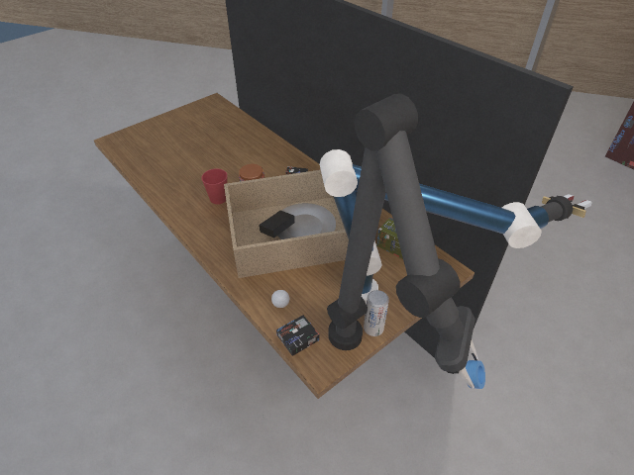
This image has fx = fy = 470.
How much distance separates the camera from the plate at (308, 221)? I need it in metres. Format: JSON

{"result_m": 1.54}

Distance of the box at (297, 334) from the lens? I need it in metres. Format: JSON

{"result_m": 1.21}

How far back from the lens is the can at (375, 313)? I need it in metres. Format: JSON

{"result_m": 1.17}

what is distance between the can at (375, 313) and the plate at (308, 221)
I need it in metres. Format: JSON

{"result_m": 0.48}

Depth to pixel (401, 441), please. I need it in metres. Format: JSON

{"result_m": 1.75}

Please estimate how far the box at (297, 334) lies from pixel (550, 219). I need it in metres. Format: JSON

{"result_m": 0.66}

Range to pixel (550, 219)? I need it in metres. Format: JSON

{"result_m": 1.11}

